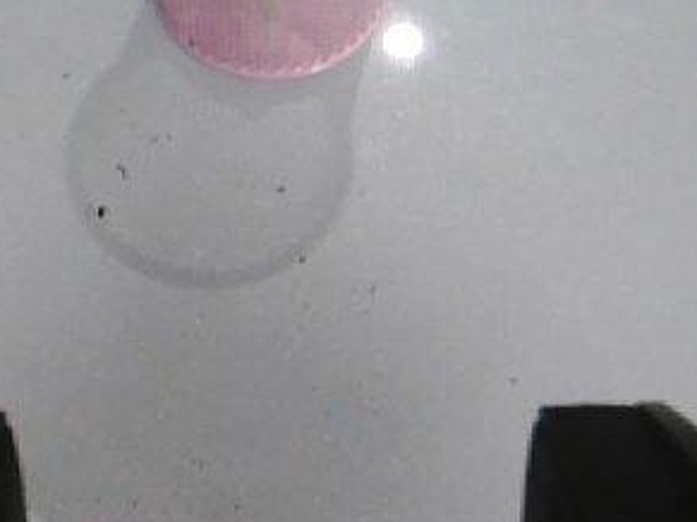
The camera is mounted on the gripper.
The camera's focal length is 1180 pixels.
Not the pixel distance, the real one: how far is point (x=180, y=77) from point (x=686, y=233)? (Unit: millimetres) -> 169 mm
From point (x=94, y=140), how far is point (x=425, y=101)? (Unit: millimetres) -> 109 mm
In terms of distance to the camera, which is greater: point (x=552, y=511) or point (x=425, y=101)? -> point (x=425, y=101)
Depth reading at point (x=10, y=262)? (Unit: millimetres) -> 356 mm
